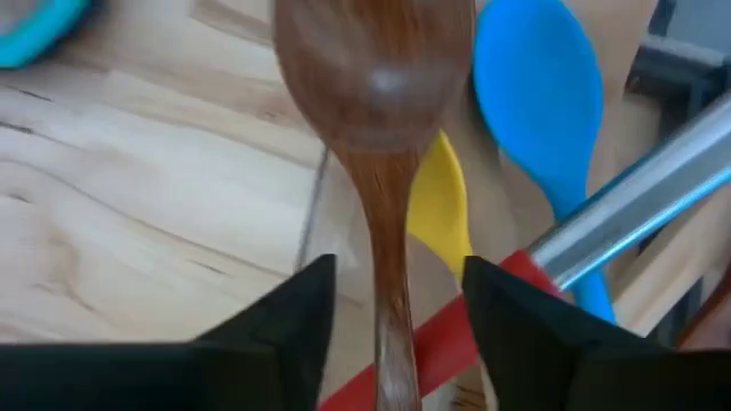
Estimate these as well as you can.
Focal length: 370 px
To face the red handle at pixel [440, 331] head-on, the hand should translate 15 mm to the right and 29 mm down.
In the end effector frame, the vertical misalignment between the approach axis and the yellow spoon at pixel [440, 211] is 9 mm up.
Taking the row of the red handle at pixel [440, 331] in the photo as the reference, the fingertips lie above it.
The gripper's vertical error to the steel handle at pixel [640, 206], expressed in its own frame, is 18 mm up.
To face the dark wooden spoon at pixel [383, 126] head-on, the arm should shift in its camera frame up.
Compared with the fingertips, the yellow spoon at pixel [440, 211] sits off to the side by 15 mm to the right.
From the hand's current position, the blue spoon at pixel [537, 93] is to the right.
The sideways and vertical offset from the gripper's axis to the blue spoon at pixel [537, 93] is 46 mm to the right and 48 mm up.
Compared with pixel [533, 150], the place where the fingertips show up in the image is lower.
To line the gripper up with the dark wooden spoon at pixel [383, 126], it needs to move 5 mm to the left.
